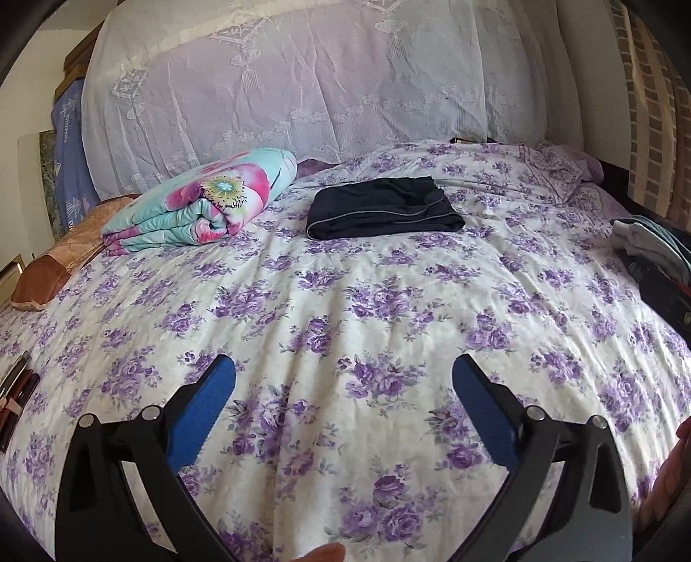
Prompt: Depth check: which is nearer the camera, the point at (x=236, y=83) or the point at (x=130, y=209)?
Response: point at (x=130, y=209)

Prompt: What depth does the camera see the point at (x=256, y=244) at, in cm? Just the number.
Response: 41.8

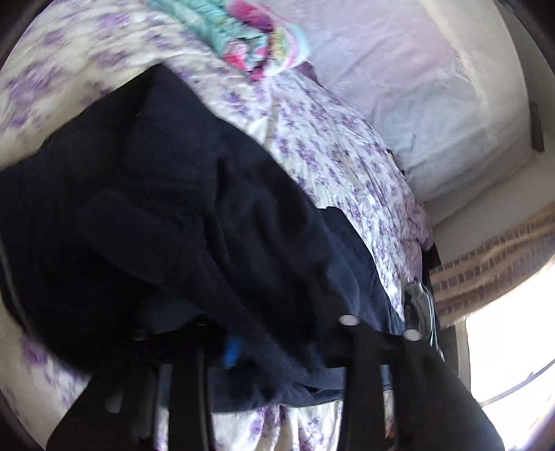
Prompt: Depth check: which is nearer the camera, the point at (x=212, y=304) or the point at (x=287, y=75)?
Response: point at (x=212, y=304)

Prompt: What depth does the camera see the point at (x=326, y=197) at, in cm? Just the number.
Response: 35.7

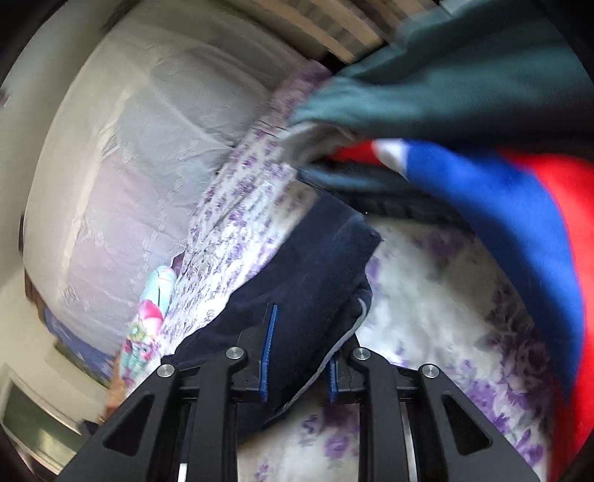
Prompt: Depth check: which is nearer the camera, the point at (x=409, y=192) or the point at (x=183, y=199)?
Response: point at (x=409, y=192)

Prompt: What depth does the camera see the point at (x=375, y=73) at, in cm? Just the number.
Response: 14.6

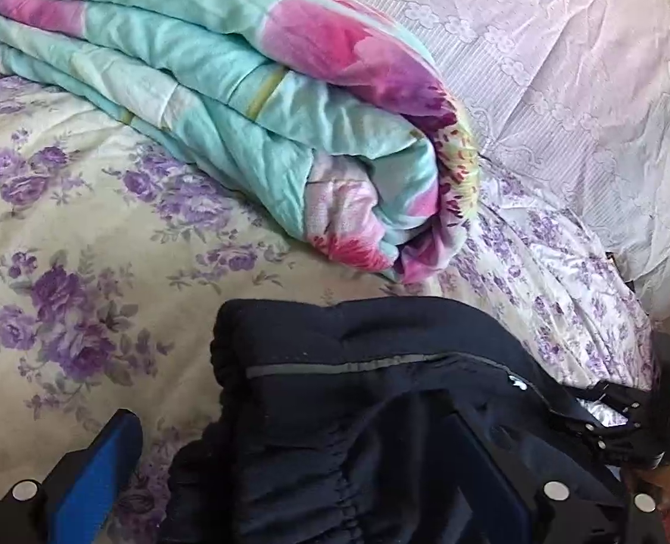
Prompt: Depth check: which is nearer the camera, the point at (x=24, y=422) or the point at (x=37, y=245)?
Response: point at (x=24, y=422)

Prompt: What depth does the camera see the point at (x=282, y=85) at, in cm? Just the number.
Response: 16.3

